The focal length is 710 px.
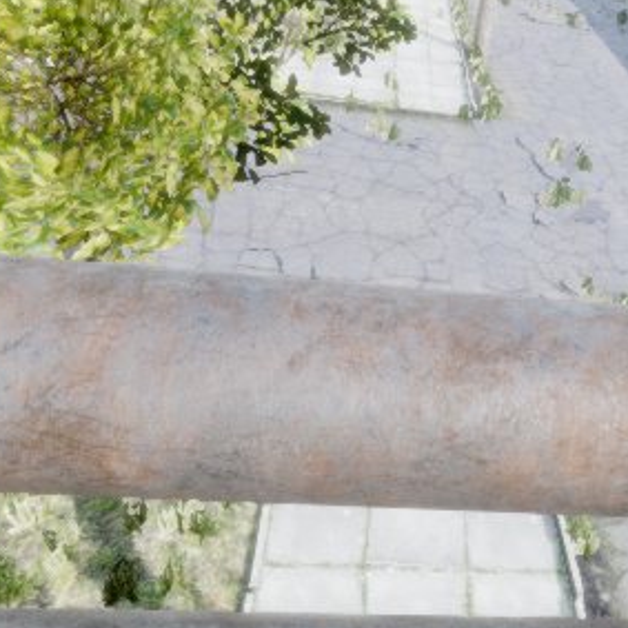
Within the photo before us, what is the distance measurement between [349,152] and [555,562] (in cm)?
952

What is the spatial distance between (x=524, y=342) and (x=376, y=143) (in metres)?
13.9

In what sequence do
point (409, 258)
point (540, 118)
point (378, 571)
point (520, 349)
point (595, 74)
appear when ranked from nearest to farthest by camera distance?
1. point (520, 349)
2. point (378, 571)
3. point (409, 258)
4. point (540, 118)
5. point (595, 74)

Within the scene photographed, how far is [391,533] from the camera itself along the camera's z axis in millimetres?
7716

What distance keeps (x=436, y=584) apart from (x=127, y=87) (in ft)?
18.8

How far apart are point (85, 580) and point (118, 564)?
0.59 m

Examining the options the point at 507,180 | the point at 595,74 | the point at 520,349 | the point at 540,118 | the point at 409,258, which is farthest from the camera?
the point at 595,74

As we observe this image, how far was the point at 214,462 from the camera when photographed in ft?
5.99

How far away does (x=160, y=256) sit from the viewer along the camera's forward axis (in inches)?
453

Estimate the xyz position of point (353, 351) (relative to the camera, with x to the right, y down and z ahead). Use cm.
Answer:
(11, 8, 179)

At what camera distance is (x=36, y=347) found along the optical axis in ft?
5.96

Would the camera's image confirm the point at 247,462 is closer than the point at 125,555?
Yes

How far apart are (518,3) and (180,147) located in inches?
1058

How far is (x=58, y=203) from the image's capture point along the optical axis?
393 cm

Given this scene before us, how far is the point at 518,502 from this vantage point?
6.07ft

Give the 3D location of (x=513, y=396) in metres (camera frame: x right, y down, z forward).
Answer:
(0.49, 0.20, 1.74)

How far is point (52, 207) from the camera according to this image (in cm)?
394

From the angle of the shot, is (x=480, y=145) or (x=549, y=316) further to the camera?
(x=480, y=145)

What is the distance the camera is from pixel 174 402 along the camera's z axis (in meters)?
1.79

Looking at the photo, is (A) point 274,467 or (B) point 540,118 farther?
(B) point 540,118

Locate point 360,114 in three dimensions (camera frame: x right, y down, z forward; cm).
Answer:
(110, -471, 1630)

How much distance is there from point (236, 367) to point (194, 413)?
5.3 inches

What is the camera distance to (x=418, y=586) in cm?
731
